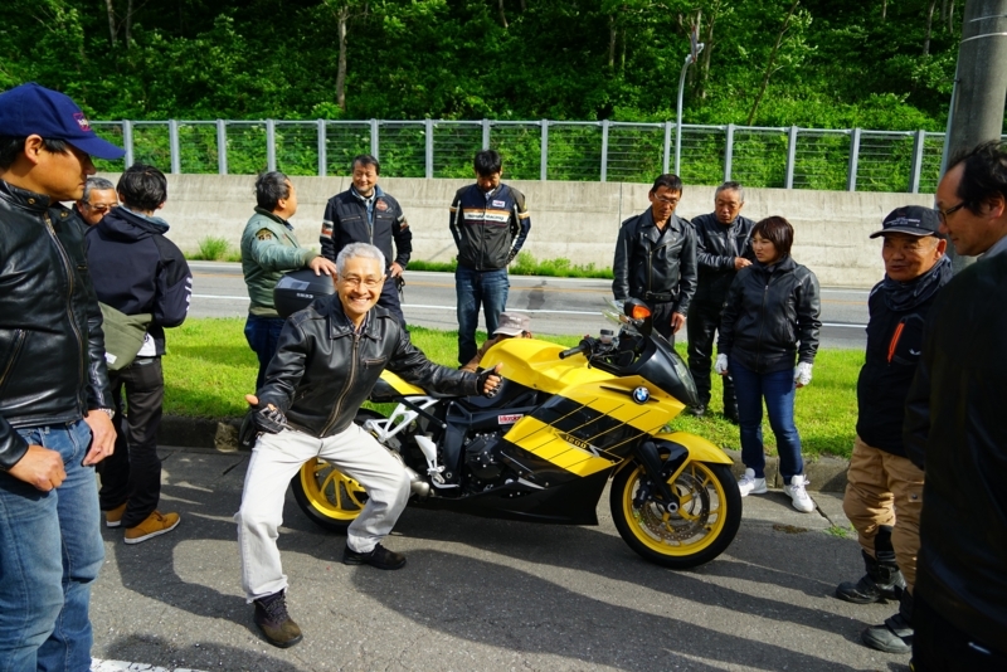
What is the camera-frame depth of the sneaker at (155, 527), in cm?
331.9
